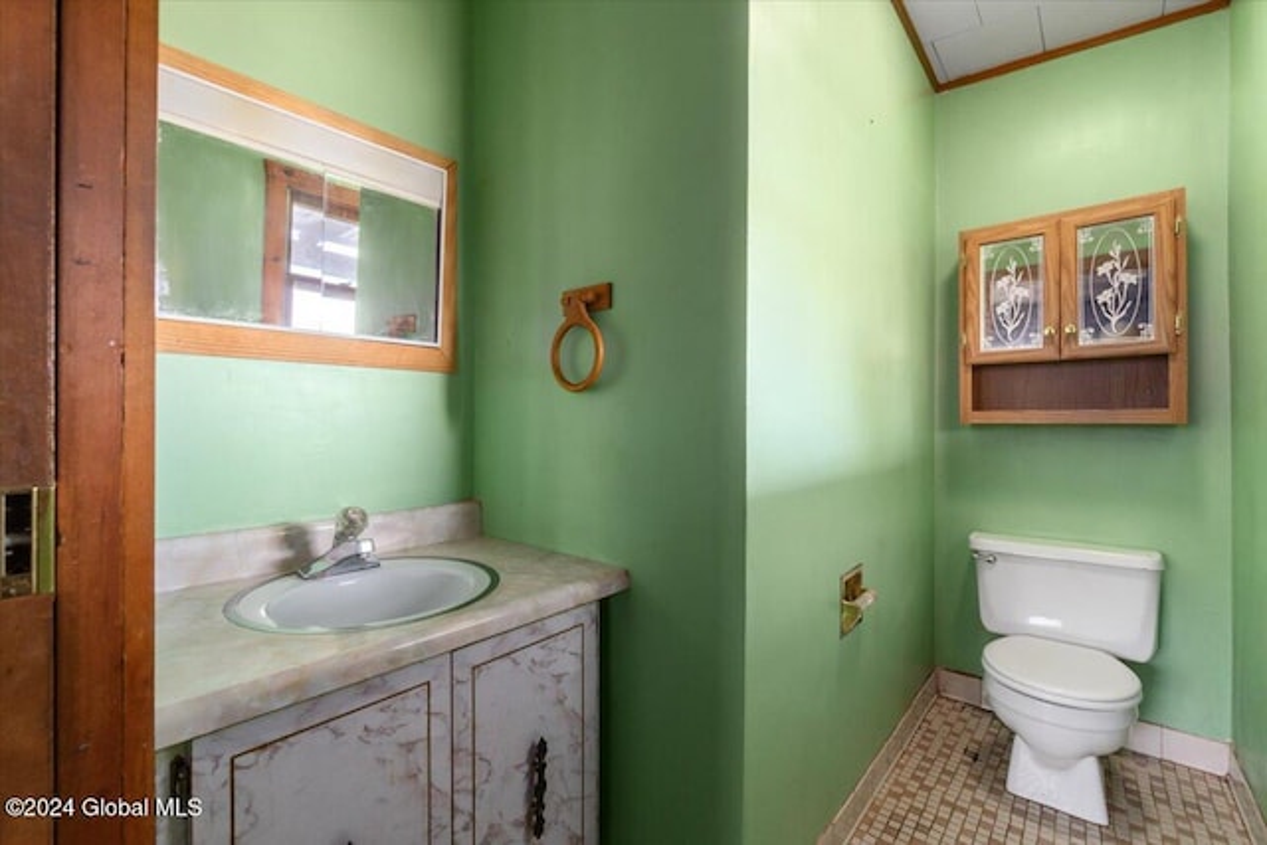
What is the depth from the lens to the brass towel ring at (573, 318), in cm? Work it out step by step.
Opposite edges: (588, 285), (575, 393)
Actual size parallel to the image plane ≈ 25.6 cm
Apparent size = √((588 − 575)² + (393 − 285)²) = 109 px
Focal length ≈ 550 px
Distance from the camera = focal length × actual size ÷ apparent size = 550 × 25.6 ÷ 109 = 129.2 cm
